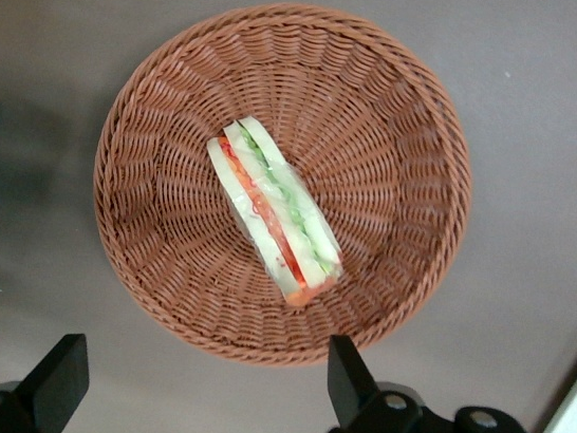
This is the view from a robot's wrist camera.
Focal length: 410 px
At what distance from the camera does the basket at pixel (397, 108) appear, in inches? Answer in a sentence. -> The depth of the basket at pixel (397, 108) is 12.5 in.
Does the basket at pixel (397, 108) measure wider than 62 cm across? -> No.
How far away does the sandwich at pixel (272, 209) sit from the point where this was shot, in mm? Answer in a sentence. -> Measured from the camera, the sandwich at pixel (272, 209) is 283 mm away.
